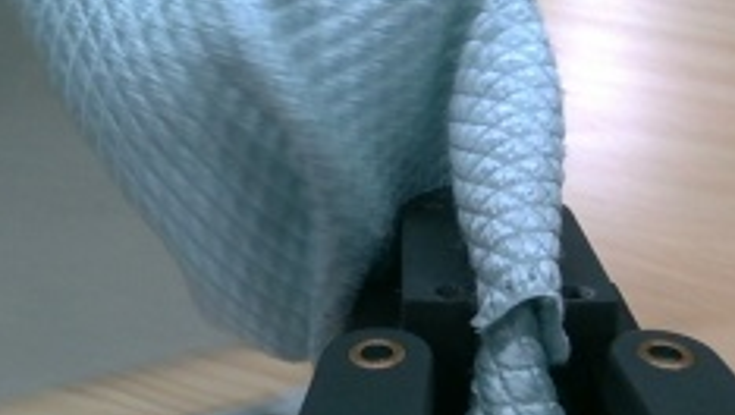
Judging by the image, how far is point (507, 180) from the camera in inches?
3.26

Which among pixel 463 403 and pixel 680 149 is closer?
pixel 463 403

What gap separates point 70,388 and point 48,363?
13mm

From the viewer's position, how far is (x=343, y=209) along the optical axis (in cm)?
9.5

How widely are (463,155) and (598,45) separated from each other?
0.30m

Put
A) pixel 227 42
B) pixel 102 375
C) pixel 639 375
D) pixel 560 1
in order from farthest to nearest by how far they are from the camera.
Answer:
pixel 560 1 → pixel 102 375 → pixel 227 42 → pixel 639 375

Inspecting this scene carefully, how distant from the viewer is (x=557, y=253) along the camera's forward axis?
8.1 centimetres

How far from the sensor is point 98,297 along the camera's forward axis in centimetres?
23.9

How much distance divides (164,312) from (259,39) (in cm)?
16.5

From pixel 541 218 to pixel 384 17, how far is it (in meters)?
0.03

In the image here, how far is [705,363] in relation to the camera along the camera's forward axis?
0.07 m

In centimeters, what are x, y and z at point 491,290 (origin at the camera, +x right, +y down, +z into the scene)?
(1.5, 1.0, 7.8)

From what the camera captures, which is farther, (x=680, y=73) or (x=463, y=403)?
(x=680, y=73)

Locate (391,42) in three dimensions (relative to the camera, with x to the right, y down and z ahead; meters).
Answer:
(0.003, -0.022, 0.091)

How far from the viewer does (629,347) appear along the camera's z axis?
0.07 m

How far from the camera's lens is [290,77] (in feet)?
0.29

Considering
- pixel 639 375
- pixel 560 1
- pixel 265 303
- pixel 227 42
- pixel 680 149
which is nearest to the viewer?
pixel 639 375

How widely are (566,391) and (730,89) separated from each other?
0.31 m

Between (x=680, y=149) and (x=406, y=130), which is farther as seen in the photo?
(x=680, y=149)

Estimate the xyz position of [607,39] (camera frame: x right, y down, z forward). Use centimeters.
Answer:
(13.2, -9.2, 36.3)

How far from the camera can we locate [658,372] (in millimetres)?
66

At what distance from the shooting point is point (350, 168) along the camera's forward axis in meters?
0.09

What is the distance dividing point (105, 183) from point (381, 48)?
8.42 inches
